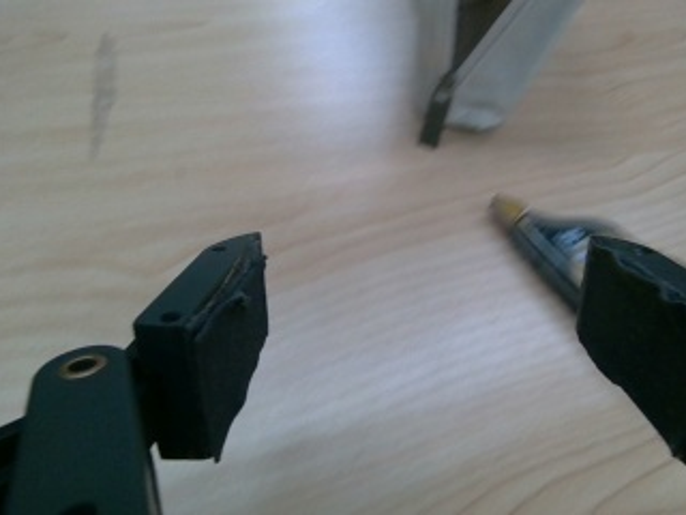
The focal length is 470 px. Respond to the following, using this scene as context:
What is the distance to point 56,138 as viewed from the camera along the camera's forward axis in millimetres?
212

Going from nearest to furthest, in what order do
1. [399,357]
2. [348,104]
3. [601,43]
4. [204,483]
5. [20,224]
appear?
[204,483]
[399,357]
[20,224]
[348,104]
[601,43]

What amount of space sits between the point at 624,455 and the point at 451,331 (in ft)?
0.226

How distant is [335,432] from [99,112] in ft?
0.593

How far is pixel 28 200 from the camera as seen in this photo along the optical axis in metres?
0.194

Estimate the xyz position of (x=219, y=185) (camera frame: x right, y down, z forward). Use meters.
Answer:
(-0.052, -0.030, 0.201)

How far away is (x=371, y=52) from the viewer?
25.5cm

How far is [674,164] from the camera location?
0.712 feet

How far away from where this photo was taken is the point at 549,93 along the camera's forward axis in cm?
24.2

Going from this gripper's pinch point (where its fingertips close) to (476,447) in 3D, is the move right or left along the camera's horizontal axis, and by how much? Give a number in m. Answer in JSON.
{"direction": "right", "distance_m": 0.025}

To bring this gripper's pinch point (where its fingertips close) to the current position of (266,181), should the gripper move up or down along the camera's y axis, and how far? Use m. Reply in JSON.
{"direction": "up", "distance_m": 0.039}

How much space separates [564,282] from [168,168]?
0.169 meters

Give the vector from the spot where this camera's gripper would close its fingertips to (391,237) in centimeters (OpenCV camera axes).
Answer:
(0.1, -1.5, 7.7)

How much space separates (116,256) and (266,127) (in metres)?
0.088

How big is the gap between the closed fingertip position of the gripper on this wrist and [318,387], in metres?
0.064

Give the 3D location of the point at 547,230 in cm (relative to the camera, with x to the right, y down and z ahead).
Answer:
(8.0, -1.0, 17.5)

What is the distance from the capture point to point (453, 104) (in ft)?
0.687

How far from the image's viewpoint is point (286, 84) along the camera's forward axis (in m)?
0.238

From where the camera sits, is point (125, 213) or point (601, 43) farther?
point (601, 43)

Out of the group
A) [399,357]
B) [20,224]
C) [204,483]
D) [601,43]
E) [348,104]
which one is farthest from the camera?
[601,43]

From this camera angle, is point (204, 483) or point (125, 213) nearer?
point (204, 483)

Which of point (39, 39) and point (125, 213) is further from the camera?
point (39, 39)

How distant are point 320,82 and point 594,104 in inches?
5.78

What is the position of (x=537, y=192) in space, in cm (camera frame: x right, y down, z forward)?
(8.8, -3.0, 20.4)

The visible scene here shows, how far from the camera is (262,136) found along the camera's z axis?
0.217m

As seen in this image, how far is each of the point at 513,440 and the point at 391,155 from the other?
130 millimetres

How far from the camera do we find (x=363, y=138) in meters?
0.218
